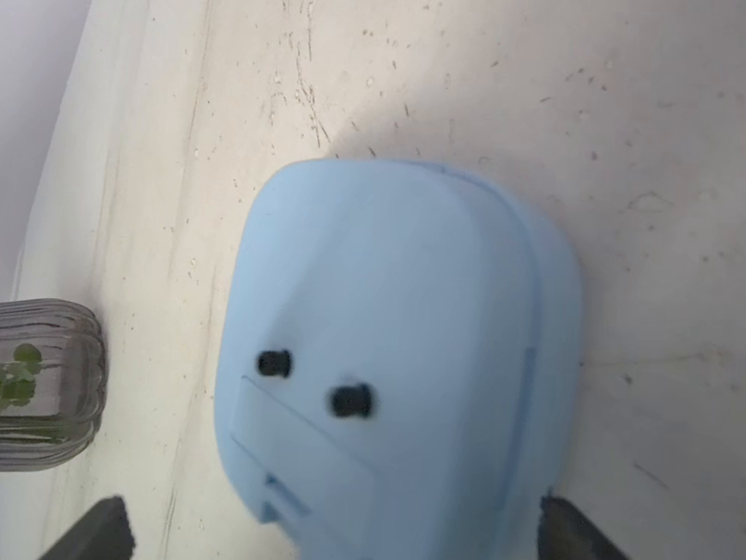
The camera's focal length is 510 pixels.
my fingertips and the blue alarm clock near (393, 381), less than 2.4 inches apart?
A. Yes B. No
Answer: A. Yes
